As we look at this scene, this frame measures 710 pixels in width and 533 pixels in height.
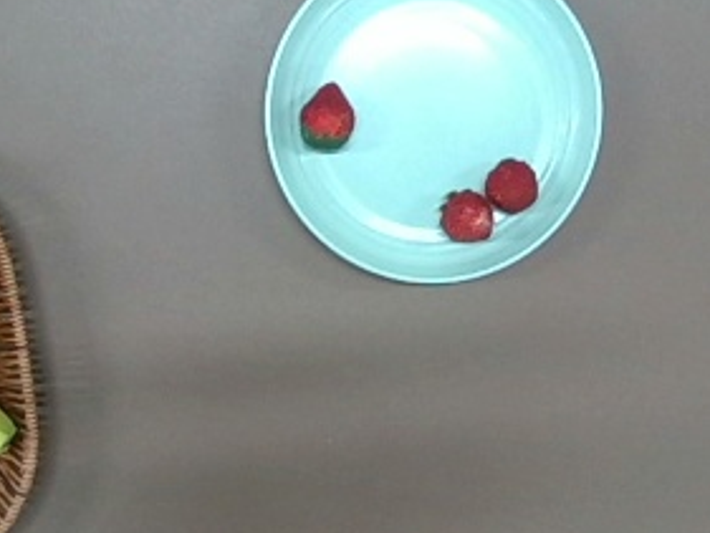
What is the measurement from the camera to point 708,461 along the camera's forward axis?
2.076 feet

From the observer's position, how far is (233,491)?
0.620 metres

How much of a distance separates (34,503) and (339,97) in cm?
31.8

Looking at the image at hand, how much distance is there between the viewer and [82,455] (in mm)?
612

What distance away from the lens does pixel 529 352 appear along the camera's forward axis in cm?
61.8

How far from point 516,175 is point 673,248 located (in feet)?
0.398

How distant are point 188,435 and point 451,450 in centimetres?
16.6

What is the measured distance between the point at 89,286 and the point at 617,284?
12.88 inches

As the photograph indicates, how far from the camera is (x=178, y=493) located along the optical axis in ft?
2.028

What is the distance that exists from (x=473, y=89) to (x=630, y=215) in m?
0.126

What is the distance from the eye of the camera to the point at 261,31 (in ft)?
1.912

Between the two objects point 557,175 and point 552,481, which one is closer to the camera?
point 557,175

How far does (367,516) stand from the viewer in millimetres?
626

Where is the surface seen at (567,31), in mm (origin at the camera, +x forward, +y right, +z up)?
(570, 124, 137)

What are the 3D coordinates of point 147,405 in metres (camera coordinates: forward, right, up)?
(0.610, -0.129, -0.086)

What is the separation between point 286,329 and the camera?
60.8cm

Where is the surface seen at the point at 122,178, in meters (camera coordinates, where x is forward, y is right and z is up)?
(0.590, -0.141, 0.054)

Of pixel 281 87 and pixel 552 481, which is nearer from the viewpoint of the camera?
pixel 281 87

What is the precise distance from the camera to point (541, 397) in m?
0.622

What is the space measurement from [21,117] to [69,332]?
0.437ft
